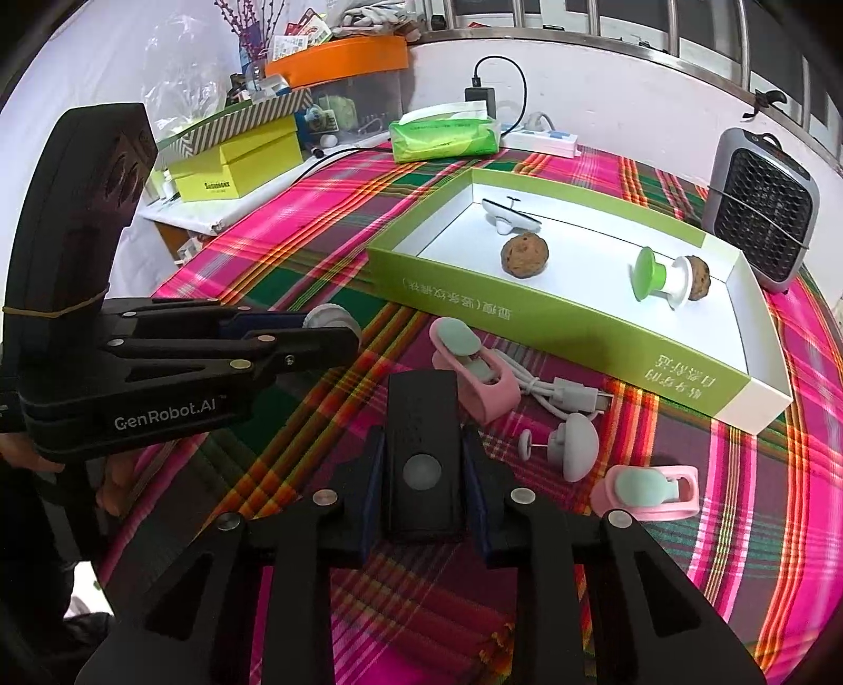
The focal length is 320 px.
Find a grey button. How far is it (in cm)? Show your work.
Position in the image: (421, 473)
Opposite edges: (408, 485), (435, 458)
Size in pixels = sqrt((435 - 408)^2 + (485 - 458)^2) = 38 px
Actual size: about 1.2 cm
Distance = focal length * actual size / size in pixels = 320 * 1.2 / 38 = 10.1 cm
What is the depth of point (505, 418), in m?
0.133
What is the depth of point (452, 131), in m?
0.338
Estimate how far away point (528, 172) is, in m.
0.303
